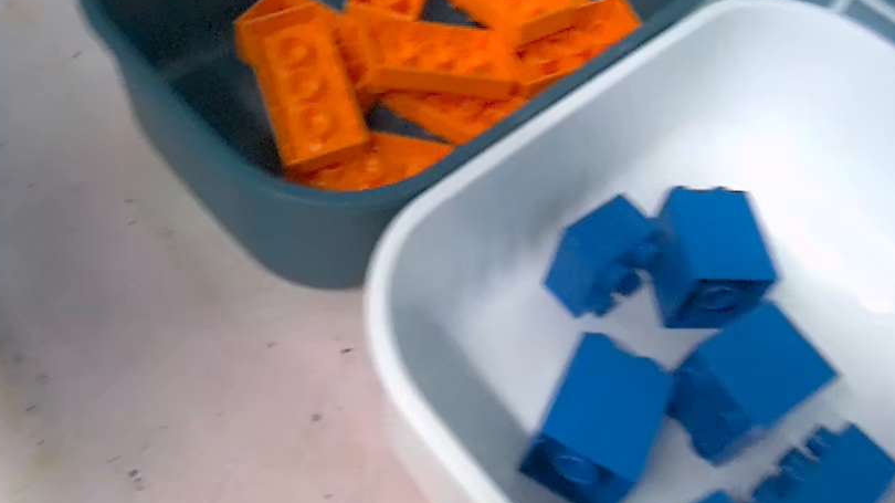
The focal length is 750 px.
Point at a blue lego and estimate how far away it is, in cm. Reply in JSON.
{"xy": [587, 457], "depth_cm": 22.3}
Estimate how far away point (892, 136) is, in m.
0.297
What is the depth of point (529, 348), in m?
0.278
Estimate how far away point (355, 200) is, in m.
0.220
